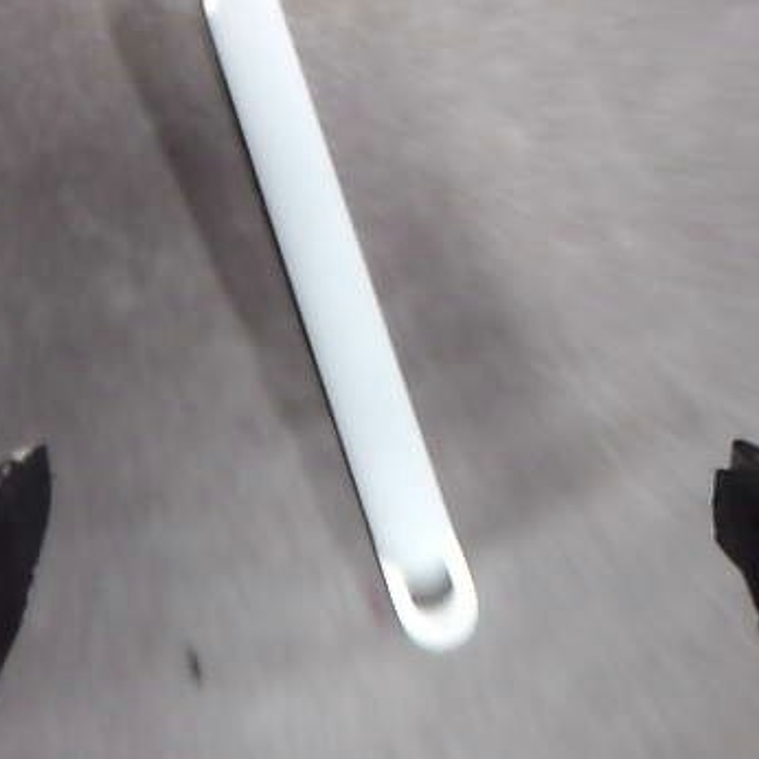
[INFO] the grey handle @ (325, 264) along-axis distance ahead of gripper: 11 cm
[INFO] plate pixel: no plate in view
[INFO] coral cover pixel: not found
